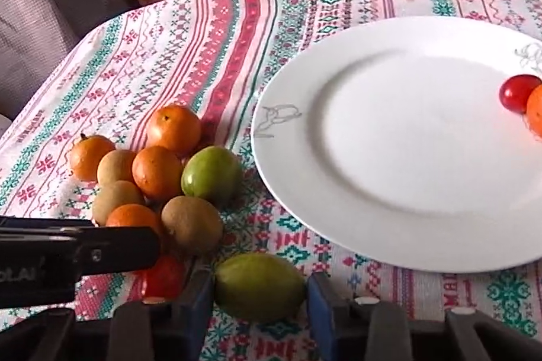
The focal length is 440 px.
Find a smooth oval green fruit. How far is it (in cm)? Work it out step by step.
Location: (259, 286)
Endpoints: (259, 251), (259, 324)
Apparent size = 324 − 251 = 73 px
Physical size ≈ 2.5 cm
Distance = focal length × physical size ÷ apparent size = 440 × 2.5 ÷ 73 = 15.1 cm
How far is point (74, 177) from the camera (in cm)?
27.6
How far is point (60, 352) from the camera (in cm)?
7.3
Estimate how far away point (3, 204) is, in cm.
27.9
